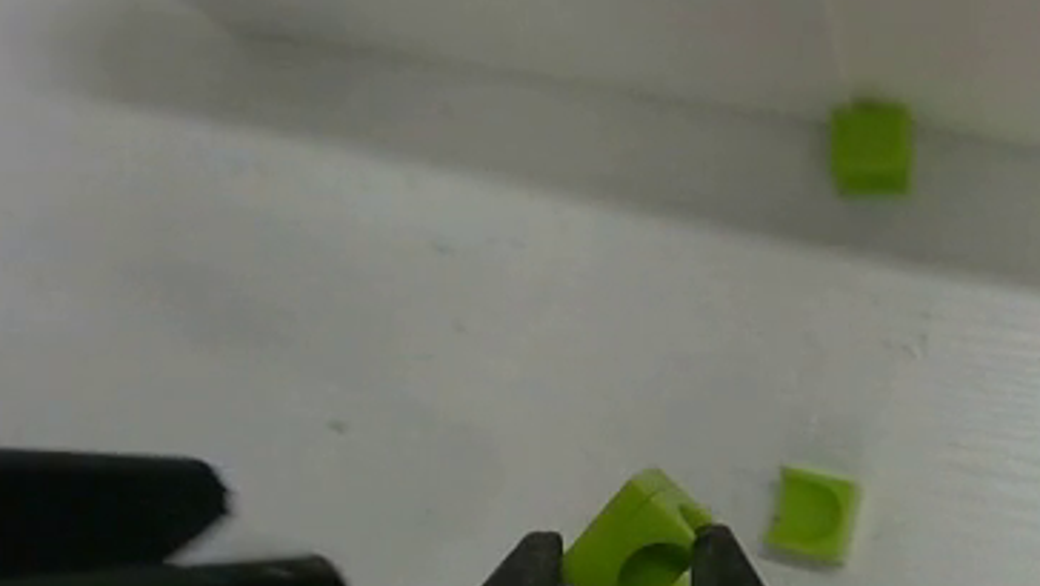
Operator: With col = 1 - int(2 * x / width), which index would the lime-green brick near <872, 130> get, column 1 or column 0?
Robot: Column 0.
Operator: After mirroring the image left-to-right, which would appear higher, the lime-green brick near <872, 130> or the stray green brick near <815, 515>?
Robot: The lime-green brick.
